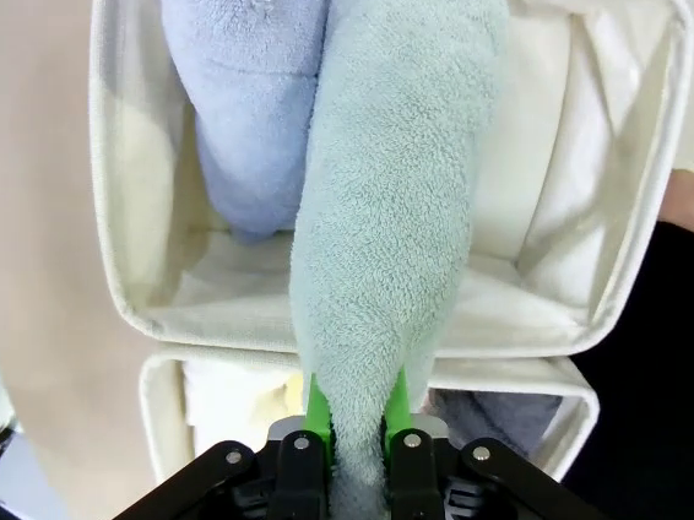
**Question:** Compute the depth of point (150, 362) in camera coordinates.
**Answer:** 21.9 cm

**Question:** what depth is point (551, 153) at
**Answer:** 29.3 cm

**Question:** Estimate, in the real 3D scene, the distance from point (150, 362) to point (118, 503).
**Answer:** 45.9 cm

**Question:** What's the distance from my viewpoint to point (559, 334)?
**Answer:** 23.8 cm

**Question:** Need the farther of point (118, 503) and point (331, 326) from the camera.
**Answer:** point (118, 503)

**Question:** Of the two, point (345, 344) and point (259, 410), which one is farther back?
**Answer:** point (259, 410)

